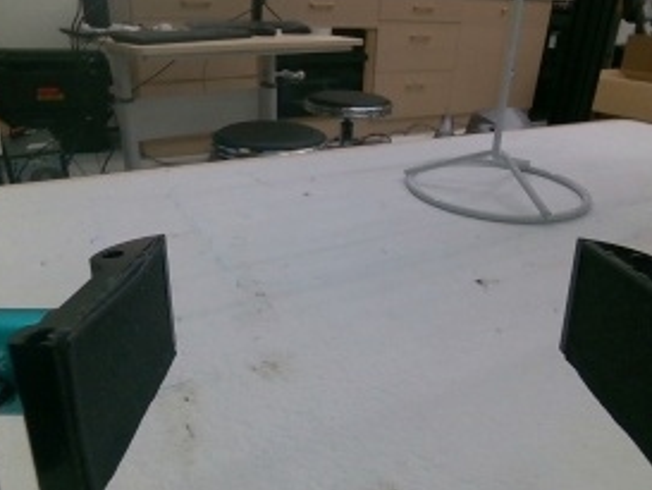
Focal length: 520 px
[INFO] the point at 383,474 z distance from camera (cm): 16.7
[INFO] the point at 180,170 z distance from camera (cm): 44.6
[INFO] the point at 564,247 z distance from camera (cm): 33.9
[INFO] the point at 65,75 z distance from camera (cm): 219.8
